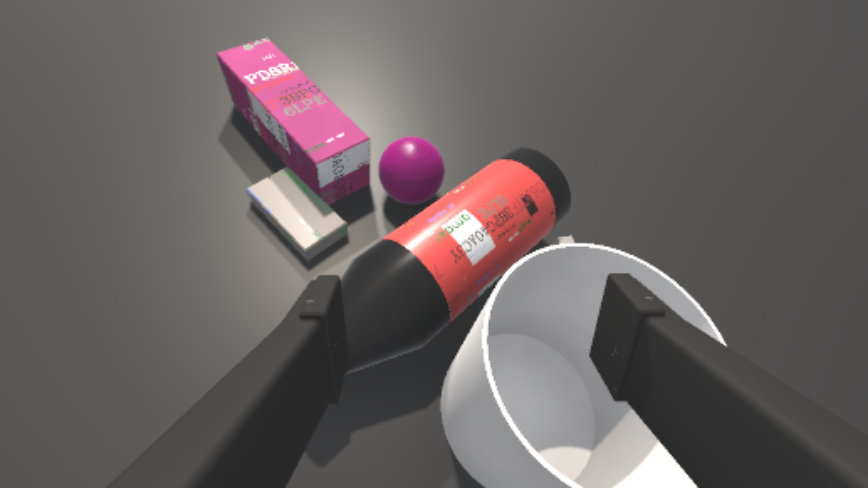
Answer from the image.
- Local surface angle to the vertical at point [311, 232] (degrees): 89
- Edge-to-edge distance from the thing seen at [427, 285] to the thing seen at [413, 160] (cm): 1.2
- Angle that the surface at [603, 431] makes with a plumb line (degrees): 1
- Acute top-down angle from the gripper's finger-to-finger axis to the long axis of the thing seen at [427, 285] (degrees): 43
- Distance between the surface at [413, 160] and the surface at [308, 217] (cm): 6.7
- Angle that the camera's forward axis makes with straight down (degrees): 34
